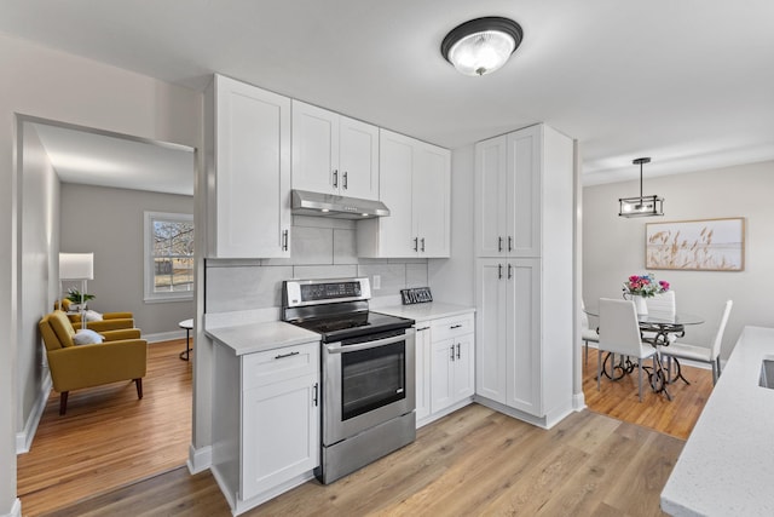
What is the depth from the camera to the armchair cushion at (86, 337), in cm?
335.7
